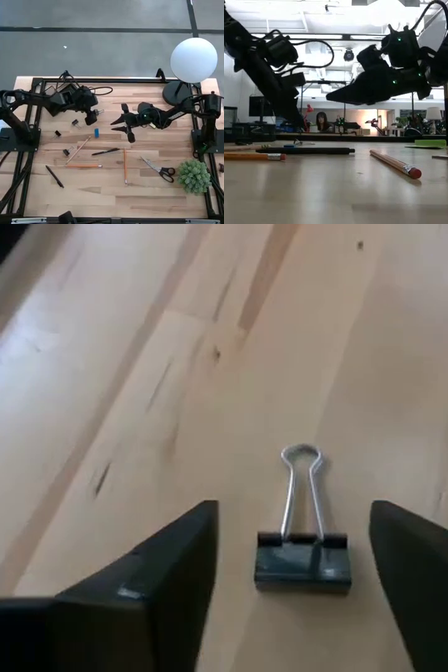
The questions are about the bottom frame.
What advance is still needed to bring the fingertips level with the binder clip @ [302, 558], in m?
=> 0.03
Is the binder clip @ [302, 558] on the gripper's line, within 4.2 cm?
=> Yes
